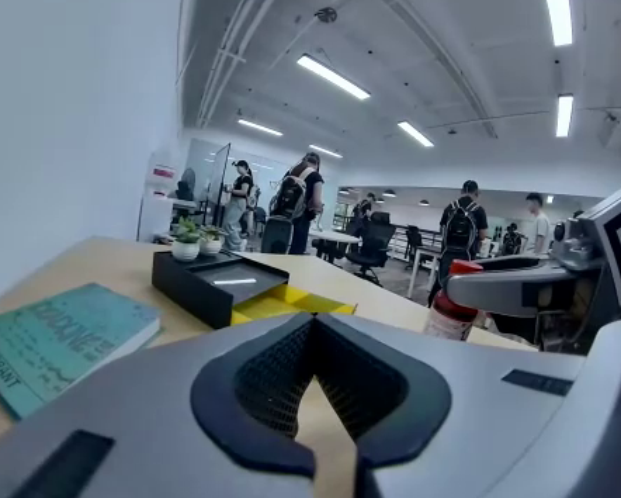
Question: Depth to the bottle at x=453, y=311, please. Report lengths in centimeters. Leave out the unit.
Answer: 17.0

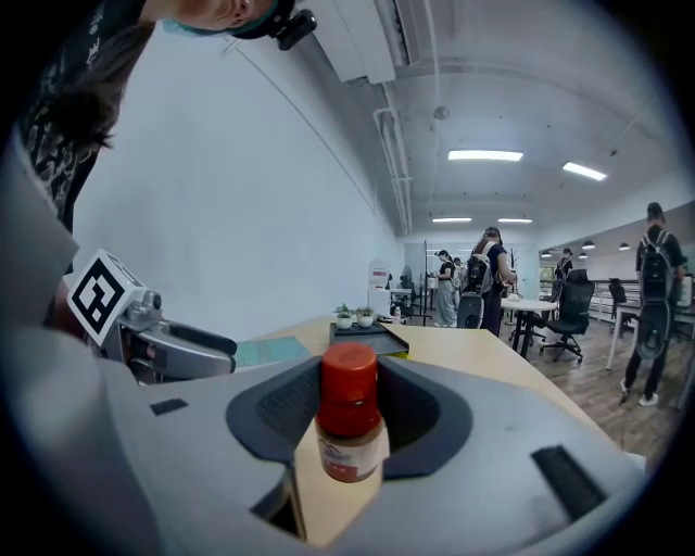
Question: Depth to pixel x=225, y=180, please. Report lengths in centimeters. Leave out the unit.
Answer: 52.0

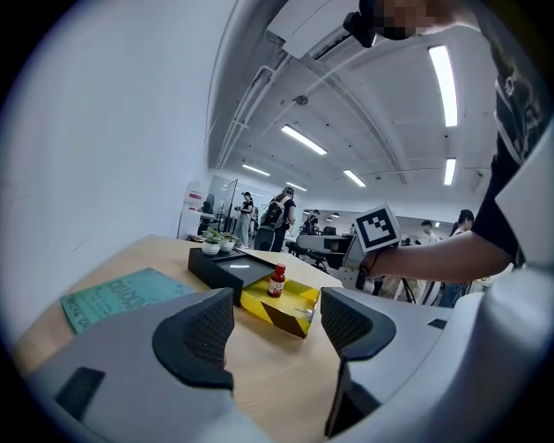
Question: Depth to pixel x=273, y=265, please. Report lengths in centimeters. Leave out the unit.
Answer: 49.4

